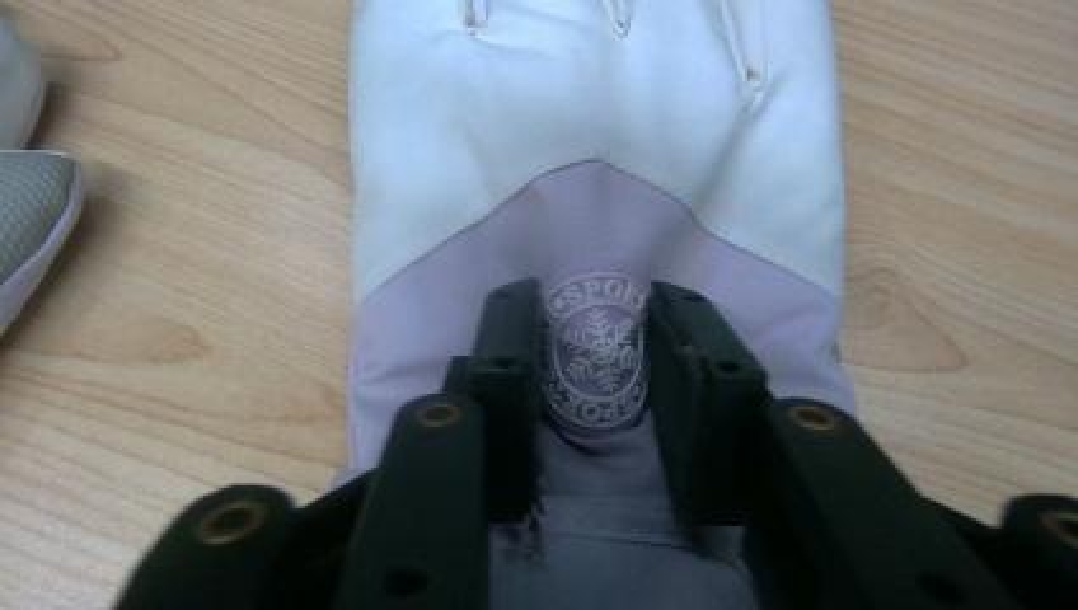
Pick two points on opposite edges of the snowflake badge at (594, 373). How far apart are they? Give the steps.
Real size ~ 2.7 cm
Opposite edges: (594, 273), (594, 433)
Size in the image = 433 - 273 = 160 px
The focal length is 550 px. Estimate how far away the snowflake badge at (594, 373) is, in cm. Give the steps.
Depth = focal length * real size / size in the image = 550 * 2.7 / 160 = 9.3 cm
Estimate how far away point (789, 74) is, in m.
0.10
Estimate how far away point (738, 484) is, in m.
0.07
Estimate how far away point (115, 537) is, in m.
0.11
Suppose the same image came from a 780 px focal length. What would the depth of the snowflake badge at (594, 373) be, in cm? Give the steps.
Depth = focal length * real size / size in the image = 780 * 2.7 / 160 = 13.2 cm
